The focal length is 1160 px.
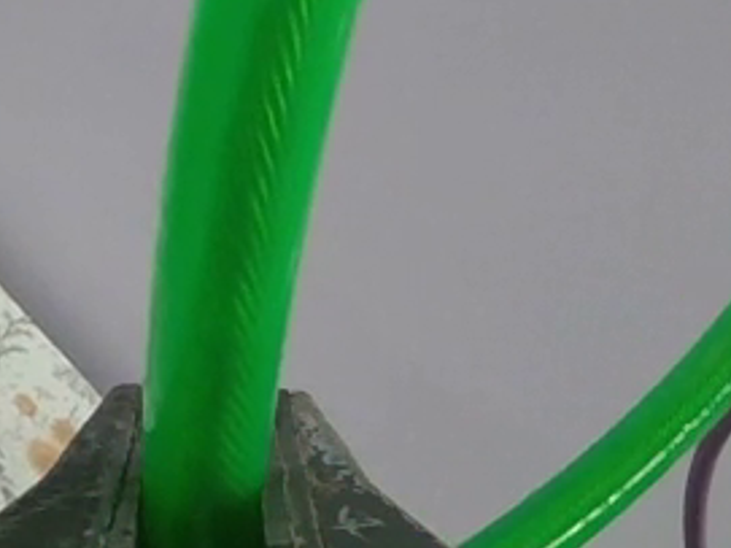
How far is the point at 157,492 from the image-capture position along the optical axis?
0.337 feet

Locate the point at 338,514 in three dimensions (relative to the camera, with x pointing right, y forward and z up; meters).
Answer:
(-0.003, 0.098, -0.020)

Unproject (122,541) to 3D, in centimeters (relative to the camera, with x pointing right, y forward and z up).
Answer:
(-2.0, 9.2, -2.1)

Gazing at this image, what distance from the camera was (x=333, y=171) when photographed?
859 mm

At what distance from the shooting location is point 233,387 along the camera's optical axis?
0.096 m

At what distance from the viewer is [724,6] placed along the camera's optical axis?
762mm

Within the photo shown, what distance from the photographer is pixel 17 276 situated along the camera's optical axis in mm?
955

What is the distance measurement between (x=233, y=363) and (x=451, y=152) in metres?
0.744

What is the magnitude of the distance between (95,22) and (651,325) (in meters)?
0.477

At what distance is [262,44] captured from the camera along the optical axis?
83 millimetres

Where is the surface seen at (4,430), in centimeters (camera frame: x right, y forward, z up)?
(-25.7, 79.7, -11.1)

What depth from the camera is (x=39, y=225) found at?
943mm

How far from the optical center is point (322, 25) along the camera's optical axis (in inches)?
3.29

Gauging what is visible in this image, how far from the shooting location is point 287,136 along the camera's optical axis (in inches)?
3.42
